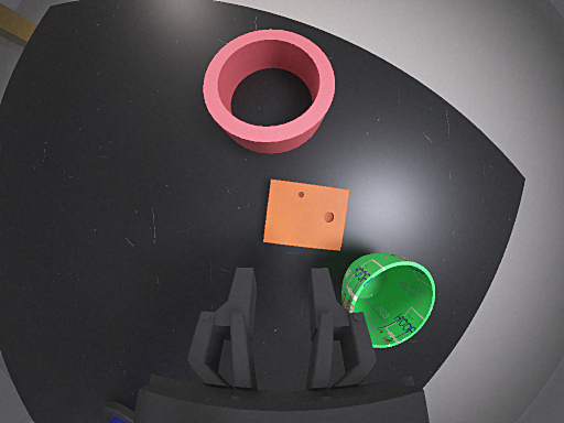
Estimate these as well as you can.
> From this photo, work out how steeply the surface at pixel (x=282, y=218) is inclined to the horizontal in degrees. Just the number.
0
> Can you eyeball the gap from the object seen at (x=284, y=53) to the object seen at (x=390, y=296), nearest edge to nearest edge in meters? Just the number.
0.105
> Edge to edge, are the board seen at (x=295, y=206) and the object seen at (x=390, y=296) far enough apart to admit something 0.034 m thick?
No
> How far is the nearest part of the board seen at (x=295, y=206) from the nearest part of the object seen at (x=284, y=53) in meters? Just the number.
0.023
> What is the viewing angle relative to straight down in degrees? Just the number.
5
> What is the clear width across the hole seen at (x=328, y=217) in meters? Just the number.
0.009
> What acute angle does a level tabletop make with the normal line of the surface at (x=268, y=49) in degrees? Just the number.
0
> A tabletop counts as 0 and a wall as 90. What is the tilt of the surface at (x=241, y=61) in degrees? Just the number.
90
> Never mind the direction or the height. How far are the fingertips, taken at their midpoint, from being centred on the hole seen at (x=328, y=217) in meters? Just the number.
0.049
